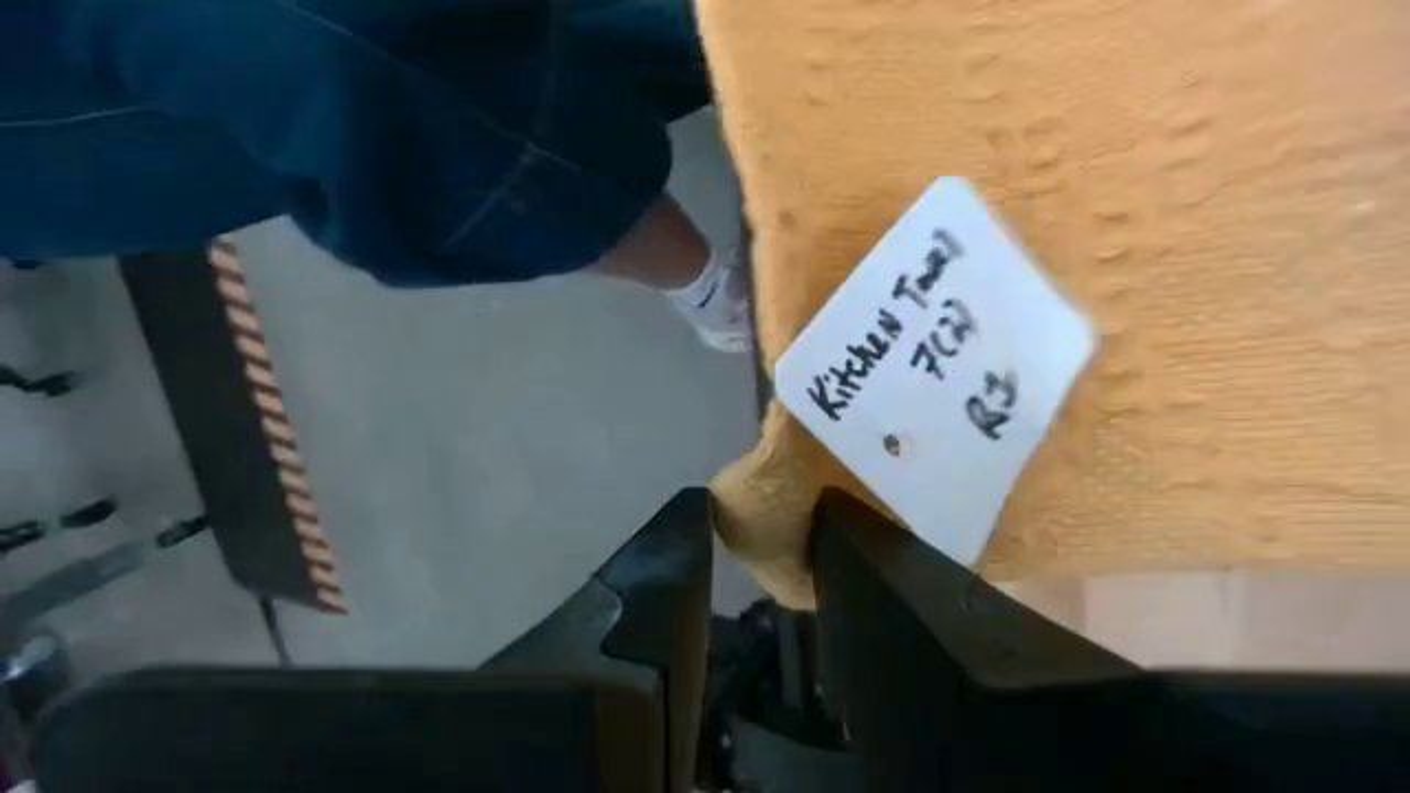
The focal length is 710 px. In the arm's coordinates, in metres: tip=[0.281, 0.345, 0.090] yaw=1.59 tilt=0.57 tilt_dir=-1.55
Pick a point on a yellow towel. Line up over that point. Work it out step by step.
Yellow towel: at (1173, 131)
Spot straight below the gripper: (769, 518)
Error right in the image ≈ 0.041 m
Error up in the image ≈ 0.056 m
Image right, in the arm's axes = (cos(yaw), sin(yaw)) = (cos(1.59), sin(1.59)) = (-0.019, 1.000)
Image up, in the arm's axes = (-sin(yaw), cos(yaw)) = (-1.000, -0.019)
Move = error right * image right + error up * image up = 0.041 * (-0.019, 1.000) + 0.056 * (-1.000, -0.019) = (-0.057, 0.040) m
New position = tip + move = (0.281, 0.345) + (-0.057, 0.040) = (0.224, 0.385) m
Length of the move = sqrt((-0.057)^2 + 0.040^2) = 0.070 m
Lined up before the move (within 0.02 m)? 0.070 >= 0.02, so no
